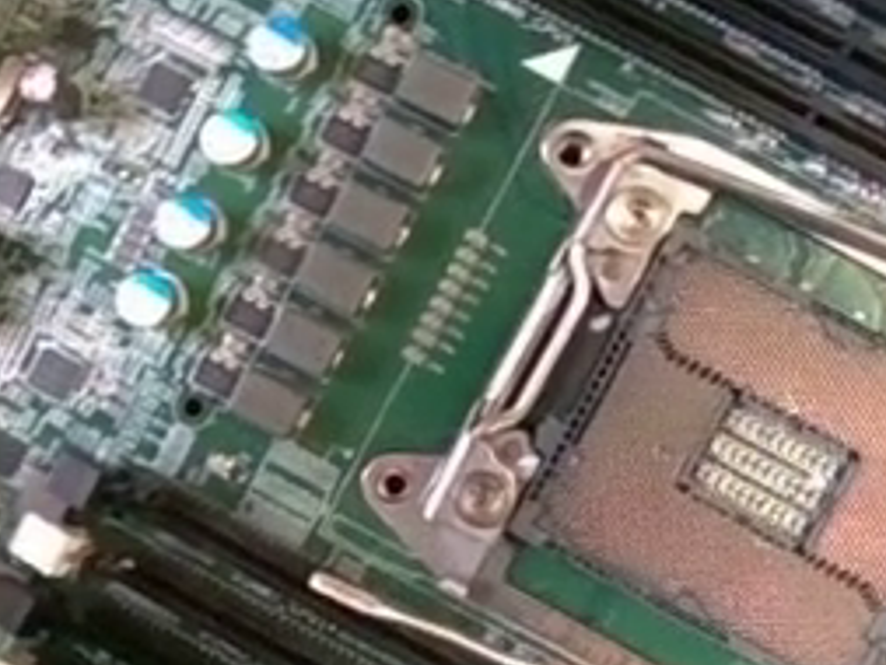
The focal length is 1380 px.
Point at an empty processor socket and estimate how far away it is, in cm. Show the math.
Position in the image: (765, 463)
Opposite edges: (691, 618), (843, 318)
Apparent size = √((843 - 691)² + (618 - 318)²) = 336 px
Physical size ≈ 4.9 cm
Depth = focal length × physical size / apparent size = 1380 × 4.9 / 336 = 20.1 cm
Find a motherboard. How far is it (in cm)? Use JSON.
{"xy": [152, 236], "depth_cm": 20.8}
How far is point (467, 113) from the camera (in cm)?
20.1
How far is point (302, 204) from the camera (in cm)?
20.6
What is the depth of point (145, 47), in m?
0.207
